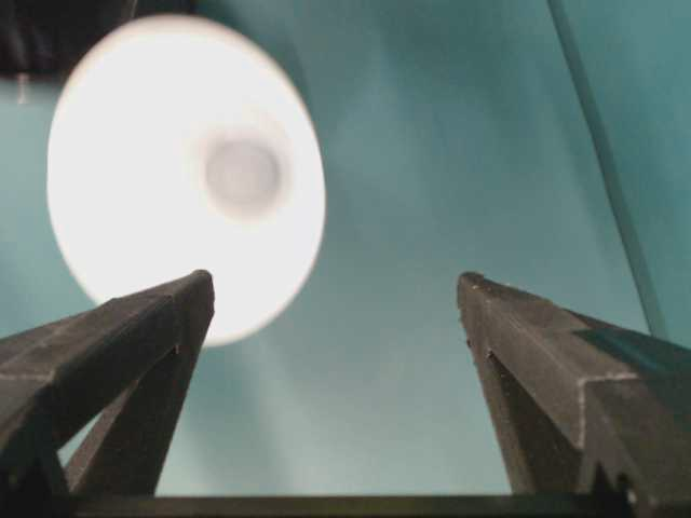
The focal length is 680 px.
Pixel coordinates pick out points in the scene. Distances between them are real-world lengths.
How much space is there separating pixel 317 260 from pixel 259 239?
24 mm

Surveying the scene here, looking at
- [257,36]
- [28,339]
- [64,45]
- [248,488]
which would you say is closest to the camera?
[28,339]

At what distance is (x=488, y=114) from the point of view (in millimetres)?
247

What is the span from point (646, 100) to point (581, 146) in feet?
0.092

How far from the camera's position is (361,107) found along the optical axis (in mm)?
248

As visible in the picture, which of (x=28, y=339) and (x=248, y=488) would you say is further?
(x=248, y=488)

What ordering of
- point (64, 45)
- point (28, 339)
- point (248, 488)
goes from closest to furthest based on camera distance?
point (28, 339)
point (64, 45)
point (248, 488)

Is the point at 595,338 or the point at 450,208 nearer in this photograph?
the point at 595,338

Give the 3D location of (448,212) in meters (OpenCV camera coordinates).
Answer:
(0.033, -0.029, 0.254)

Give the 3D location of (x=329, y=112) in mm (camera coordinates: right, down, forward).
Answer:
(-11, -66, 249)

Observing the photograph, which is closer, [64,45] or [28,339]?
[28,339]

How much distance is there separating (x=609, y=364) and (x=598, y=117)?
19.8 cm

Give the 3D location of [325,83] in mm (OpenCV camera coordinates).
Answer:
(-12, -76, 247)

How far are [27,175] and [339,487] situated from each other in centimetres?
17.5

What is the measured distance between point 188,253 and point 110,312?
0.160 meters

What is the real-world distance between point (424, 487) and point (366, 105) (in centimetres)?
15.4

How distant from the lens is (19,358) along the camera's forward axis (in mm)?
72

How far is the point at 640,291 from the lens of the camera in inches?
10.16

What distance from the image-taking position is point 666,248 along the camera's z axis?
25.4 cm

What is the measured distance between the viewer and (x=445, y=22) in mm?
242

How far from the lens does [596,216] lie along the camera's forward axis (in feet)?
0.827

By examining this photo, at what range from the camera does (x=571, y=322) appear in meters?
0.086

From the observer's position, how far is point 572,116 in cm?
24.6
